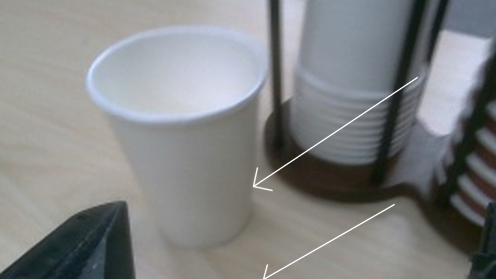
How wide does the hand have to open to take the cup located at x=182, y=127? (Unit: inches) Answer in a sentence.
The span of the cup located at x=182, y=127 from edge to edge is 2.3 inches.
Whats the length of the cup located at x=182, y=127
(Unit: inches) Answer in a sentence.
The actual length of the cup located at x=182, y=127 is close to 4.1 inches.
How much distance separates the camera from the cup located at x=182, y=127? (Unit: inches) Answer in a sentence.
The z-distance from the camera to the cup located at x=182, y=127 is 5.8 inches.
